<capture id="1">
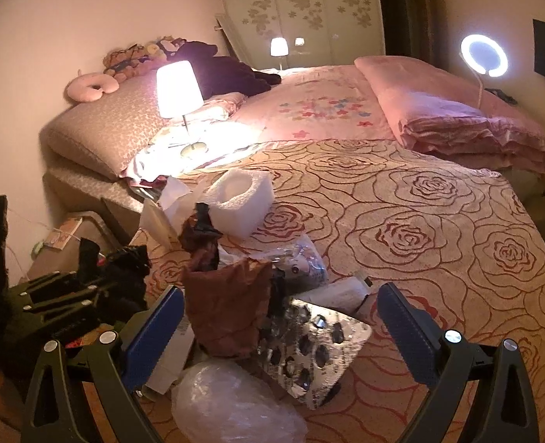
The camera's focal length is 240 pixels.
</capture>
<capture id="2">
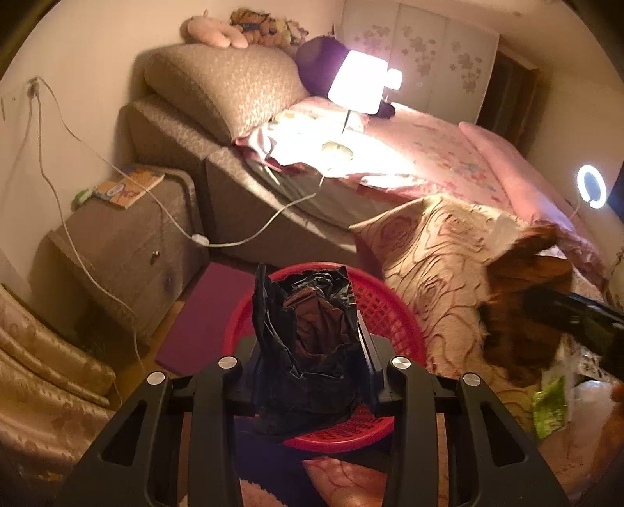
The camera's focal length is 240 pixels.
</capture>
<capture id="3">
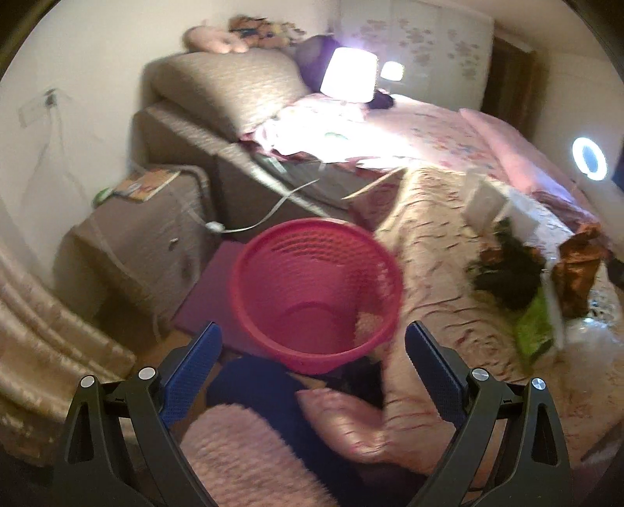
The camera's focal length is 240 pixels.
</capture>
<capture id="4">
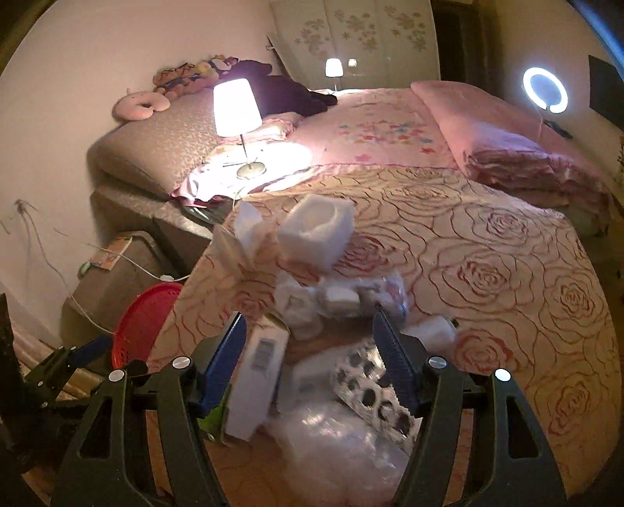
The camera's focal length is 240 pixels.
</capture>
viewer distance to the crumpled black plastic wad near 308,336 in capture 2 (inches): 3.9
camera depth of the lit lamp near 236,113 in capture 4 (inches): 26.1
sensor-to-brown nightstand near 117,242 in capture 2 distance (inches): 18.5
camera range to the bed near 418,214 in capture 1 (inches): 10.0
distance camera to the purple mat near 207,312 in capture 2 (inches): 16.5
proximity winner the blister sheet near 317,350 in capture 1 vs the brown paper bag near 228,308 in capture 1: blister sheet
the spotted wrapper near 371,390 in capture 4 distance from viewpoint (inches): 5.2
